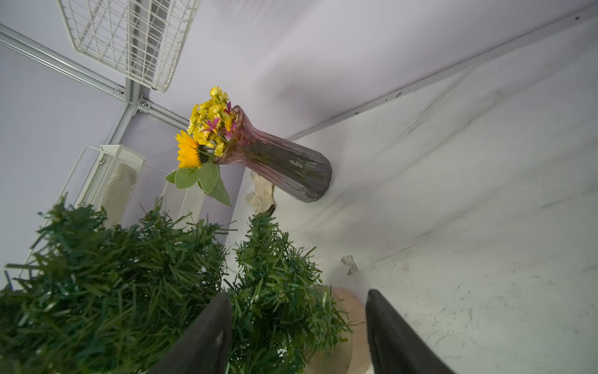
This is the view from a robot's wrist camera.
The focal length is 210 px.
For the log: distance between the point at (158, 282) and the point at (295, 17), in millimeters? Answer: 362 mm
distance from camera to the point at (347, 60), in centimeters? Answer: 36.7 cm
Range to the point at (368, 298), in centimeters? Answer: 9.2 cm
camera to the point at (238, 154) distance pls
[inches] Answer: 13.1 in
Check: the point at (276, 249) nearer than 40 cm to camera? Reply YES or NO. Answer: YES
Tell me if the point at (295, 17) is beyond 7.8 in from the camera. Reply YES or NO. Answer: YES
